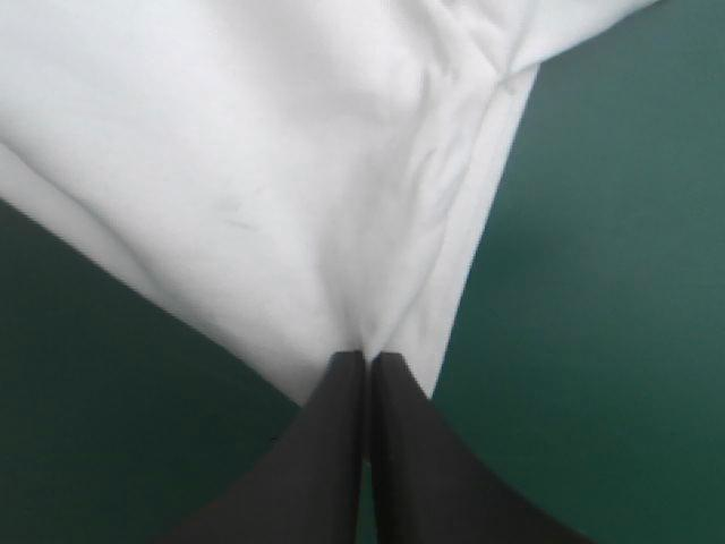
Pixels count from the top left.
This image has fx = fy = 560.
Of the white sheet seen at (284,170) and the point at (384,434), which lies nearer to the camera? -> The point at (384,434).
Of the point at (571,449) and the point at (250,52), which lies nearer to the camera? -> The point at (250,52).
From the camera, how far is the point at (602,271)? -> 16.0 centimetres.
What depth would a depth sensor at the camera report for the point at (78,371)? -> 17.7 centimetres.
